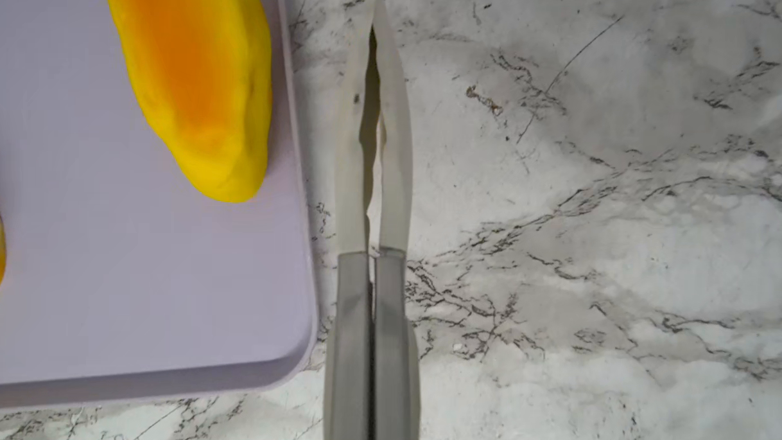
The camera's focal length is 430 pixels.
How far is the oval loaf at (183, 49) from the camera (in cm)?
17.8
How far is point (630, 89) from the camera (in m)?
0.20
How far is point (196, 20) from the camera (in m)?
0.17
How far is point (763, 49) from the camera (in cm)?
18.9
